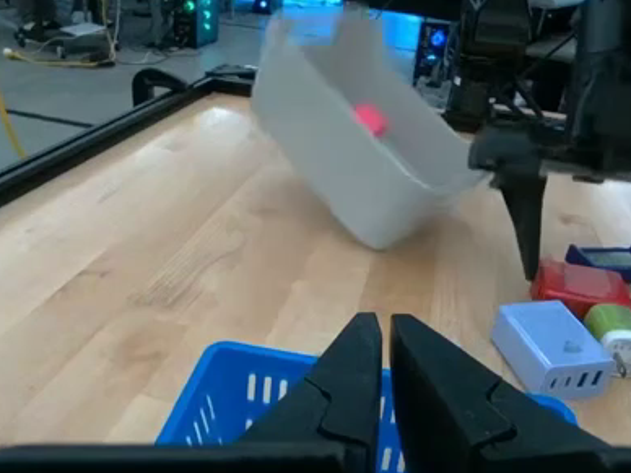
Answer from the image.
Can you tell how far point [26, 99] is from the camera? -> Depth: 339.6 cm.
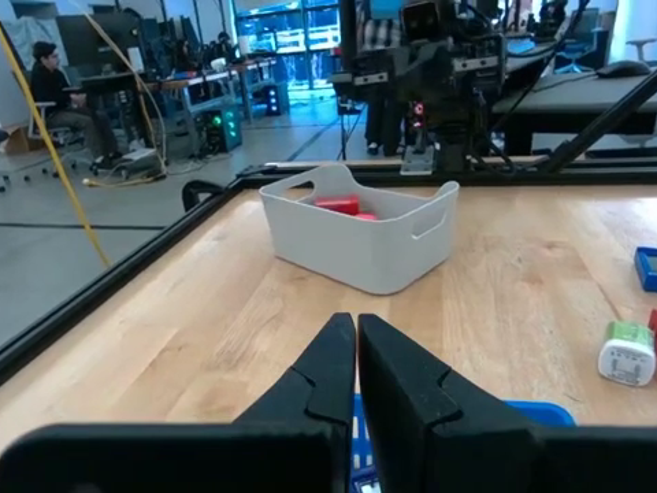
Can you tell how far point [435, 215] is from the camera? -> Depth: 44.0 cm.
